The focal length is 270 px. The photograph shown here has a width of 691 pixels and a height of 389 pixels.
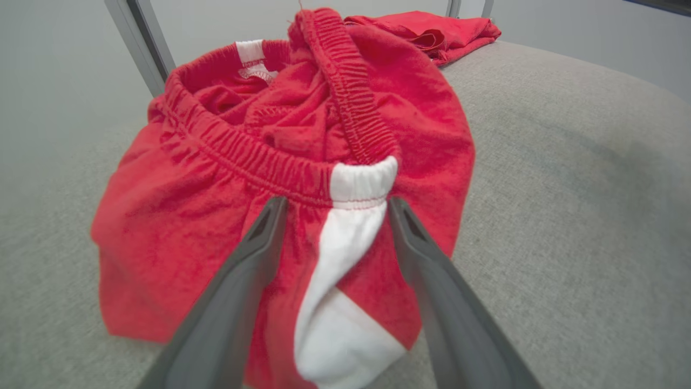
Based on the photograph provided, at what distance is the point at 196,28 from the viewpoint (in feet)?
1.67

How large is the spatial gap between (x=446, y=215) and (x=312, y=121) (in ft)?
0.24

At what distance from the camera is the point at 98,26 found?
1.338 feet

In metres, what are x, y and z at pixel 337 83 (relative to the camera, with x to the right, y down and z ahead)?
(-0.003, -0.048, 0.120)

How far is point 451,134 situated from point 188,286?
128 millimetres

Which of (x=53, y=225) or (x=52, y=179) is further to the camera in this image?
(x=52, y=179)

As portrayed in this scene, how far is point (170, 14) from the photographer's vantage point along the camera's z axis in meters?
0.47

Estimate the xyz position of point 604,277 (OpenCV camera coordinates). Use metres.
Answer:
(0.138, 0.047, 0.134)

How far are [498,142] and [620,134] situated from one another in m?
0.13

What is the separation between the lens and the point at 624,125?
0.783ft

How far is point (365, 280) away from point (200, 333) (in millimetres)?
57

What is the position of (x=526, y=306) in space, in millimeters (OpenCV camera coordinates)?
(86, 55, 122)

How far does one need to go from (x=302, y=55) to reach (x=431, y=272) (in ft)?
0.41

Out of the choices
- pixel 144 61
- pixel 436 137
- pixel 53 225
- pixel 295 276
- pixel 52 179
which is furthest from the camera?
pixel 144 61

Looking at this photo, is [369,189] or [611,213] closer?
[369,189]

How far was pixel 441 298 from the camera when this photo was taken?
0.217 feet

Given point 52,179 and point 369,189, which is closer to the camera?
point 369,189

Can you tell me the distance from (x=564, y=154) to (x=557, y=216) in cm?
7.3

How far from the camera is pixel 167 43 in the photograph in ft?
1.60

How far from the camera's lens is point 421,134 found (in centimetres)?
12.0

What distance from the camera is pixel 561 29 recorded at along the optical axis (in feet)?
2.23

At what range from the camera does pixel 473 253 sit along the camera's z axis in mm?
138

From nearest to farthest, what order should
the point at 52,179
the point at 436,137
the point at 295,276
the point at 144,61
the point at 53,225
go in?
1. the point at 295,276
2. the point at 436,137
3. the point at 53,225
4. the point at 52,179
5. the point at 144,61
